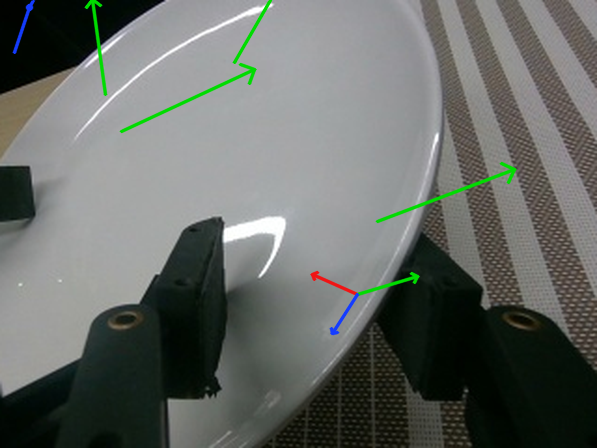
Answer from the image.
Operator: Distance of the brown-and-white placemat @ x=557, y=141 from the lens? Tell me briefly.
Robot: It's about 20.4 centimetres away.
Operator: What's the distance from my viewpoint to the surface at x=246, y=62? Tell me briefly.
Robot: Close to 16.0 centimetres.
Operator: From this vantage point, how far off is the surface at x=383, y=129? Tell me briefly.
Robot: Depth: 9.4 centimetres.
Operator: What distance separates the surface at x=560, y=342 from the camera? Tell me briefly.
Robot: Around 6.4 centimetres.
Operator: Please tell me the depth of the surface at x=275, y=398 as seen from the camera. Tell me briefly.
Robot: Maybe 7.3 centimetres.
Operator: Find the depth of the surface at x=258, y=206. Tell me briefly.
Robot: Its depth is about 11.4 centimetres.
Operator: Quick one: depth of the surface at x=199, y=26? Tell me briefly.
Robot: Approximately 18.2 centimetres.
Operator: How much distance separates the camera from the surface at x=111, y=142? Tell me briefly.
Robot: I'd say 17.9 centimetres.
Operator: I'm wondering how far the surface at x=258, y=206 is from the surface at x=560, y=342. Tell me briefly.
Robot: The distance is about 7.5 centimetres.
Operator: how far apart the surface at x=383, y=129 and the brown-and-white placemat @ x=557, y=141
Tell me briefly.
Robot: Estimated: 15.2 centimetres.
